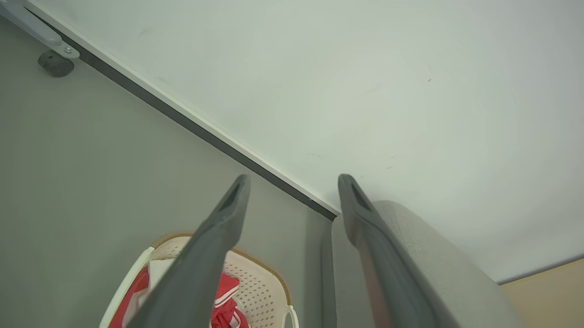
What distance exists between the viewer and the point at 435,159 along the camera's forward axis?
0.724 meters

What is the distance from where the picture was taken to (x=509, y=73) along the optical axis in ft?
1.752

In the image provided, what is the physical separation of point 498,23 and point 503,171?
507 mm

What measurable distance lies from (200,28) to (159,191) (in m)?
0.399

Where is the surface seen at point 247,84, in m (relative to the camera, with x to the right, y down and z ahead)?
(-0.121, -0.234, 0.584)

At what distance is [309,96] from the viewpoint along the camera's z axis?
601 millimetres

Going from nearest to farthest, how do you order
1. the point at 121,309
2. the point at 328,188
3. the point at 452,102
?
the point at 121,309, the point at 452,102, the point at 328,188

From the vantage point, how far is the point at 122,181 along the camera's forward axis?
0.479 meters

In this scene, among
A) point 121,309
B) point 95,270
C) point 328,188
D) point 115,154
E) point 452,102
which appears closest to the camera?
point 121,309

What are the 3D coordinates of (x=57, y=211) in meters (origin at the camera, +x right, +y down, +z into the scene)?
(-0.428, 0.071, 0.375)

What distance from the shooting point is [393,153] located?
714 mm

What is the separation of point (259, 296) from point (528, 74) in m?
0.862

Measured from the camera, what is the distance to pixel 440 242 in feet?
2.222

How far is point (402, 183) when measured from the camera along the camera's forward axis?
0.796 m

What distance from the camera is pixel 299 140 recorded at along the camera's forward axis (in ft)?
2.269

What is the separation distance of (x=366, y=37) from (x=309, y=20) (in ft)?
0.455

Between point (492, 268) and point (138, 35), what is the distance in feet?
6.121

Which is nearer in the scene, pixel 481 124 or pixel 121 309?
pixel 121 309

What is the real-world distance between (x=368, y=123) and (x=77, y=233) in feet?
2.359

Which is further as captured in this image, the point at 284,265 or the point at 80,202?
the point at 284,265

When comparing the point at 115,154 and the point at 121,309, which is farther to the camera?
the point at 115,154

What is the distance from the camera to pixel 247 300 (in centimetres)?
50.1

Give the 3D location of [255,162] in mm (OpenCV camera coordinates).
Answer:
(-128, -34, 749)
